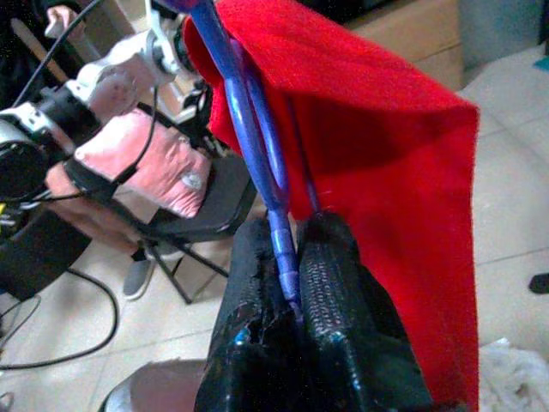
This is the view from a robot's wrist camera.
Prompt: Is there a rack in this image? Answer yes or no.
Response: no

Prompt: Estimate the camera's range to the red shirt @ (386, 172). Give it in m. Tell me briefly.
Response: Close to 0.141 m.

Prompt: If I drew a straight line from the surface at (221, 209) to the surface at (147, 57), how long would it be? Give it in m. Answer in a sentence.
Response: They're about 0.598 m apart.

